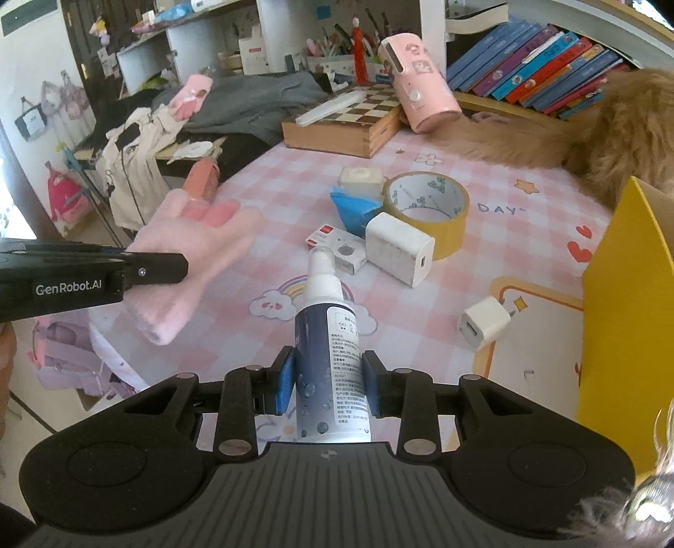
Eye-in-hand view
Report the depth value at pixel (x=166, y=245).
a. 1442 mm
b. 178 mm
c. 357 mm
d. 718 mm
b. 178 mm
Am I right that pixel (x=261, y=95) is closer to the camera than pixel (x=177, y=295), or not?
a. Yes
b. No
b. No
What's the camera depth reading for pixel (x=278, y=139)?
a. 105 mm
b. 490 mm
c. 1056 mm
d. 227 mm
b. 490 mm
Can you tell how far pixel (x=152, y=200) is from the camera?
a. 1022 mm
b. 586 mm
b. 586 mm
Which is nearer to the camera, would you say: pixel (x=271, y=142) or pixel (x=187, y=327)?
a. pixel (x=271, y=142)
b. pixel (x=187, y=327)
b. pixel (x=187, y=327)
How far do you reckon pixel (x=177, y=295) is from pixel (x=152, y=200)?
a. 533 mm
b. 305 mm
a. 533 mm
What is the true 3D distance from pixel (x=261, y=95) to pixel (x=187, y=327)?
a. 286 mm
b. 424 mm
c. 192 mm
b. 424 mm
